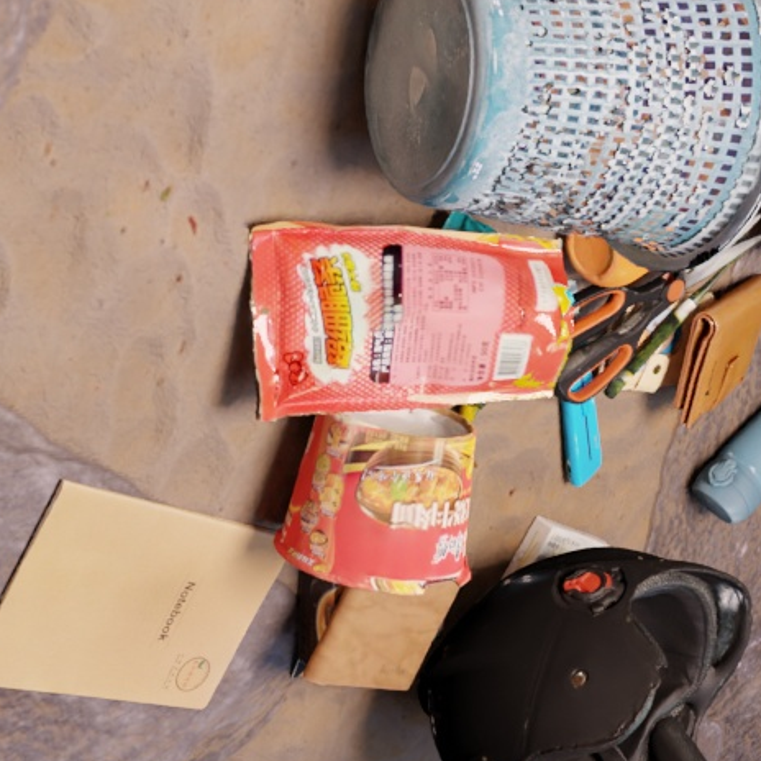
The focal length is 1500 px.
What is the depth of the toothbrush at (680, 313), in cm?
122.7
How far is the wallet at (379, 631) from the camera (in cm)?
111.4
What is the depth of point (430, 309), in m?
0.936
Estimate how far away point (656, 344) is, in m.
1.240
